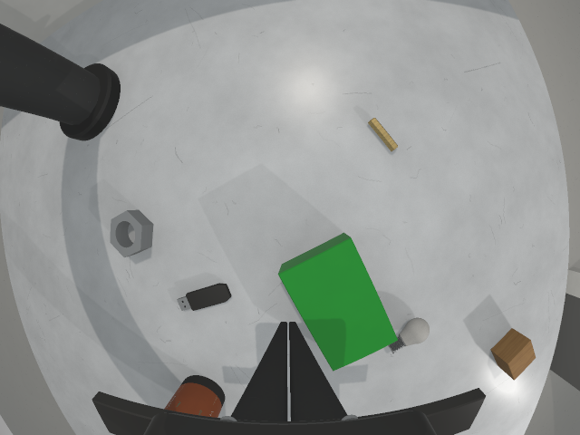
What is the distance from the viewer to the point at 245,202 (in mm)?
226

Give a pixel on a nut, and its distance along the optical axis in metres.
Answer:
[122,235], 0.225 metres

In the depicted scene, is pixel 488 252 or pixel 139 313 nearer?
pixel 488 252

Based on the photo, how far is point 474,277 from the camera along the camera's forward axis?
0.714 feet

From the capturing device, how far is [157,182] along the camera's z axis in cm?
22.9

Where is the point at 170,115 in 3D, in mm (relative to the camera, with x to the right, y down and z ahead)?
(-114, -98, 226)

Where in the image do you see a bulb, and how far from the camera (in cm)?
(411, 333), 20.3 cm

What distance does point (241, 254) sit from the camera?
228 mm

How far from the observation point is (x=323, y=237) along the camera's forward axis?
0.224 m

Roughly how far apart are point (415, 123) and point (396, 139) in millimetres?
26

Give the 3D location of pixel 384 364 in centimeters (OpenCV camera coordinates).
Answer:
(9.4, 14.7, 22.7)

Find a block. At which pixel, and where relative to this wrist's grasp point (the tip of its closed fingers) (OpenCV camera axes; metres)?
[338, 302], offset (0.037, 0.001, 0.051)

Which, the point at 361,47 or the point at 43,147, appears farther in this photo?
the point at 43,147

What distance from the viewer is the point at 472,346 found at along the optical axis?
221 millimetres

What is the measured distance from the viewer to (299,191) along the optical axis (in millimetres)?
223

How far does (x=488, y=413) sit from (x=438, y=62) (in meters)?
0.445

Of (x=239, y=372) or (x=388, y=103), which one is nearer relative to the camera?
(x=388, y=103)

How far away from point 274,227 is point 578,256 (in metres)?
1.802

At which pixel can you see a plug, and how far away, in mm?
(205, 297), 225 mm

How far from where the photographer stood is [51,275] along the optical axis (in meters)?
0.245

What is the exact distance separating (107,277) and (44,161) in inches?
7.19
